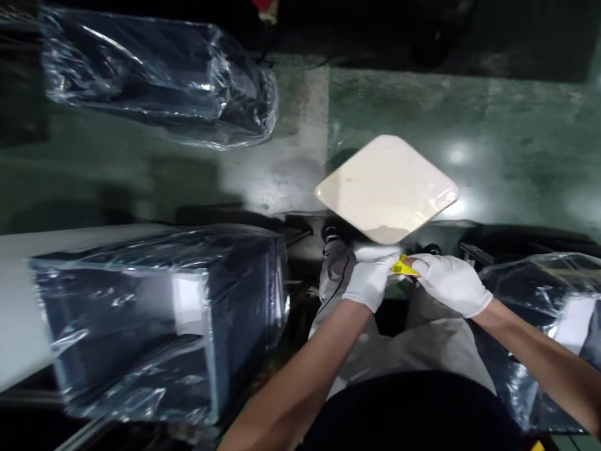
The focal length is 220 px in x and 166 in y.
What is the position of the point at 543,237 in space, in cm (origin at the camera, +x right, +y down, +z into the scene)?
(121.5, 9.4, 78.1)

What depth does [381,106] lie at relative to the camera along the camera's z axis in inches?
35.46

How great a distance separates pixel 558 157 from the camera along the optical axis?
0.655m

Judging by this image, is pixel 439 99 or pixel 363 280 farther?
pixel 439 99

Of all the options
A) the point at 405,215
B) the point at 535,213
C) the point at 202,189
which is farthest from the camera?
the point at 202,189

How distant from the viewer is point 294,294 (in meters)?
1.209

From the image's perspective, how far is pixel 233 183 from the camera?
1.305m

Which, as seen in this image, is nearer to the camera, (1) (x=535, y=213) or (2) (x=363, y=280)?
(2) (x=363, y=280)

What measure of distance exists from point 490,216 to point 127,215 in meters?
1.945

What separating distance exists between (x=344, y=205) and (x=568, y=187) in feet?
3.830

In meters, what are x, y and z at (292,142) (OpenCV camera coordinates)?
(-0.034, -0.515, 1.099)

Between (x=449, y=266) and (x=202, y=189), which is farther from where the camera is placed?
(x=202, y=189)

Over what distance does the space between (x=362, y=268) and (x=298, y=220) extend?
2.907 ft

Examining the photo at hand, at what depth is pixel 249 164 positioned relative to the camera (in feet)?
4.026

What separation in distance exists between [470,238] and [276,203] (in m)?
1.048

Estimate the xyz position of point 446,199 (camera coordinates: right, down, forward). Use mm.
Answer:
(355, -87, 471)

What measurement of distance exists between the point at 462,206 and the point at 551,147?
53.7 centimetres

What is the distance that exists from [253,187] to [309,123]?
49.5cm

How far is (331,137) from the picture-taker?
1.021 meters

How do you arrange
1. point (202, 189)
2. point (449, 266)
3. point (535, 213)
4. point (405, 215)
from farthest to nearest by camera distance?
point (202, 189) > point (535, 213) > point (405, 215) > point (449, 266)

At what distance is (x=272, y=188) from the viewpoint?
1234 mm

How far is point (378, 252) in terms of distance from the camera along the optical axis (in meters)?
1.240

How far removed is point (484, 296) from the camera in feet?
0.880
